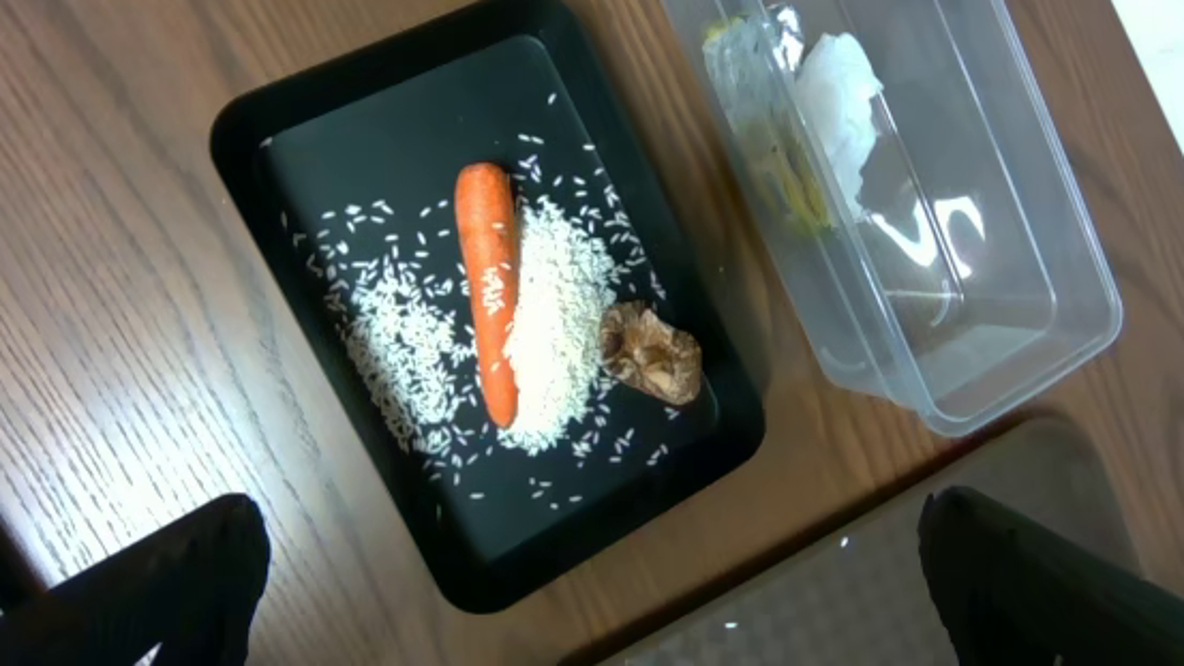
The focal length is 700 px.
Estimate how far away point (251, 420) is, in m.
0.348
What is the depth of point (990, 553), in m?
0.081
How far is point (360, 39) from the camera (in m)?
0.367
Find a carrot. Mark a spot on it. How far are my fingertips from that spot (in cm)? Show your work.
Where the fingertips would meet: pixel (589, 527), depth ≈ 9.5 cm
Carrot: pixel (484, 204), depth ≈ 35.3 cm
Forward = object depth - fingertip depth = 35.3 - 9.5 = 25.8 cm
Right of the fingertips ≈ -5.6 cm
Down from the fingertips ≈ -7.2 cm
Straight-line distance = √(forward² + right² + down²) = √(25.8² + (-5.6)² + (-7.2)²) = 27.4 cm
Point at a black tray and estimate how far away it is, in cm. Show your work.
Location: (360, 131)
Opposite edges: (371, 45), (628, 532)
Size in the image = √((628 - 371)² + (532 - 45)²) = 551 px
Actual size ≈ 28.5 cm
Distance = focal length × actual size / size in the image = 700 × 28.5 / 551 = 36.2 cm
